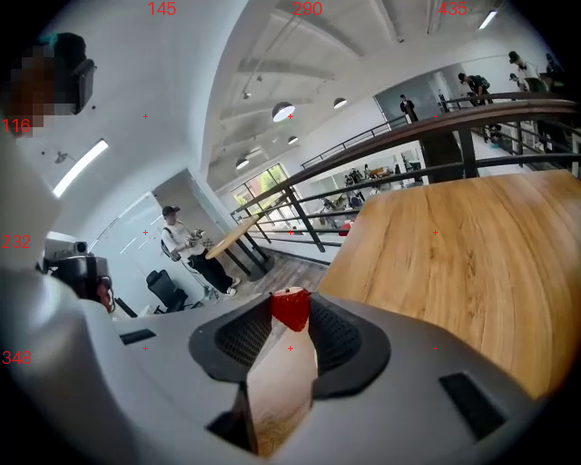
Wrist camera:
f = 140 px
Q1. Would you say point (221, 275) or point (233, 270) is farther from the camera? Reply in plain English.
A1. I'd go with point (233, 270).

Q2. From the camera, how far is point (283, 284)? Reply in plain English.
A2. It's 5 feet away.

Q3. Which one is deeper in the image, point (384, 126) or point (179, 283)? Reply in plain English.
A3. Point (384, 126), it's more distant.

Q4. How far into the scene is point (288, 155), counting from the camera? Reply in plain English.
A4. Around 20 feet.

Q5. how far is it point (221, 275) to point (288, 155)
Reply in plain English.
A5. 20 feet

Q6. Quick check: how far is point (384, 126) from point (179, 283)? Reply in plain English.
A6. Estimated: 22 feet.

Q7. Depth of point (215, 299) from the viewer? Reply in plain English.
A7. About 7 feet.

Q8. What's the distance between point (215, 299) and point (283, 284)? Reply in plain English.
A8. 5 feet or so.

